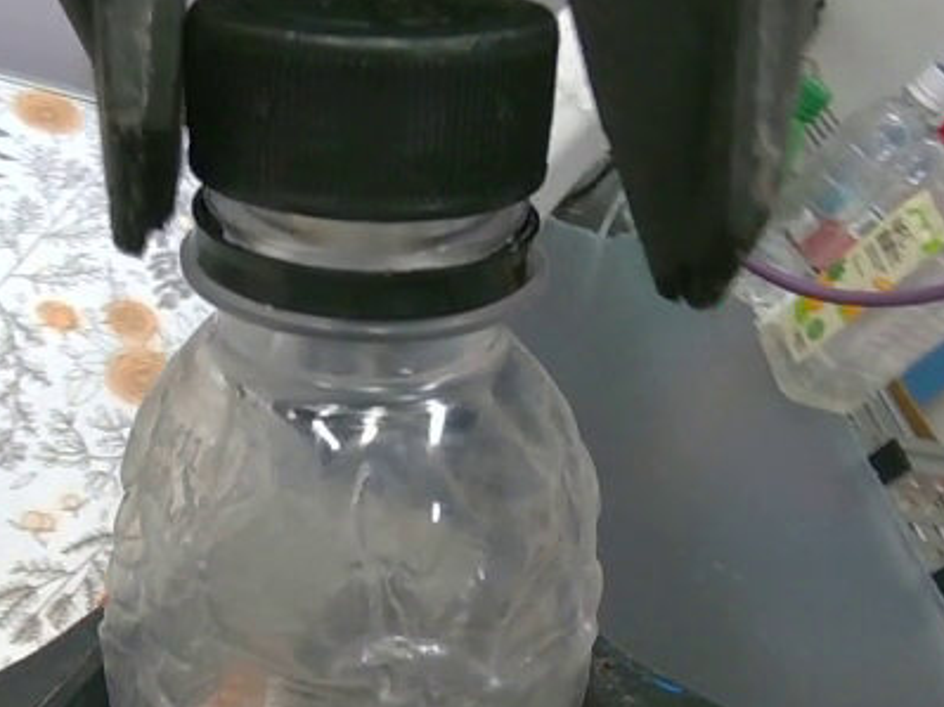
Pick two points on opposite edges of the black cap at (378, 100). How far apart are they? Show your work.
Real size: about 2.8 cm
Opposite edges: (188, 100), (552, 100)
Apparent size = 552 - 188 = 364 px
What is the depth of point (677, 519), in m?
0.59
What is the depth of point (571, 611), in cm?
9.1
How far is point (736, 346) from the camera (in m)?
0.74
